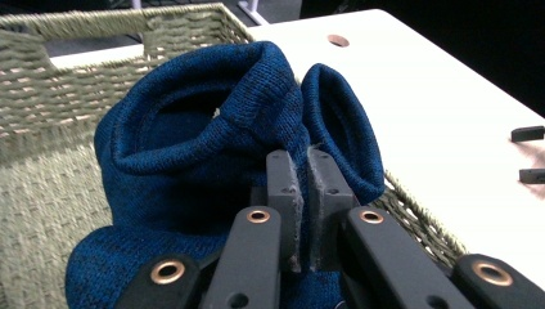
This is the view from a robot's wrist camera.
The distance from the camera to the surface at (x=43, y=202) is 9.4in.
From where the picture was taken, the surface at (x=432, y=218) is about 7.1in away.
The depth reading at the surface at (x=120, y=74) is 11.3in.
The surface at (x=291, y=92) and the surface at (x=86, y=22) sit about 8.8in from each other.
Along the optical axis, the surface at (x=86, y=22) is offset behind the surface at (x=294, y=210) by 6.0in.
